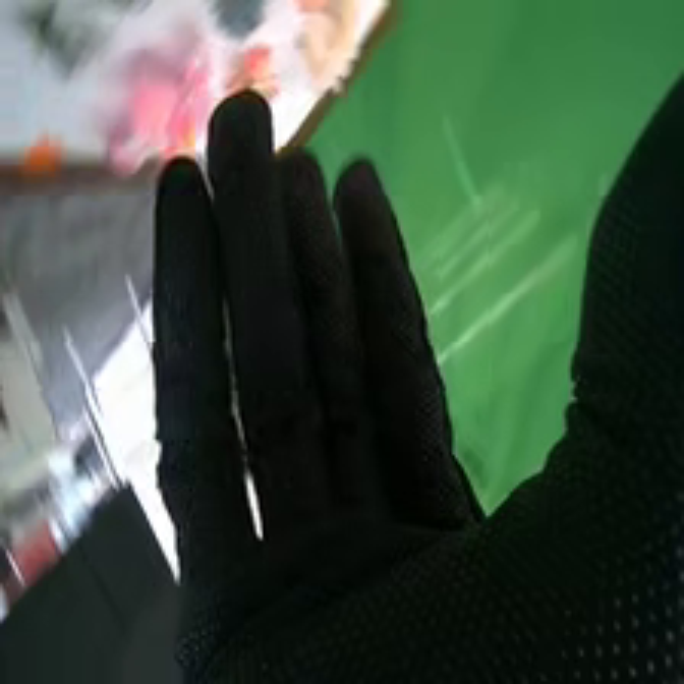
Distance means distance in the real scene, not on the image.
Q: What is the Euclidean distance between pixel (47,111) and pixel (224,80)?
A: 12.1 centimetres
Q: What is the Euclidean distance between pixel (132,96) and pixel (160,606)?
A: 66.4 centimetres
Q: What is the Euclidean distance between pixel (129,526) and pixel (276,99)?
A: 61.7 centimetres
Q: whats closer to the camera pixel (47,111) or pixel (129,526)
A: pixel (47,111)
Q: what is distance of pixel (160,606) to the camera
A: 70.1 centimetres
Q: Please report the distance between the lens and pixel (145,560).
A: 70.6 centimetres
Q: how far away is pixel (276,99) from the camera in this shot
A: 37.4 centimetres
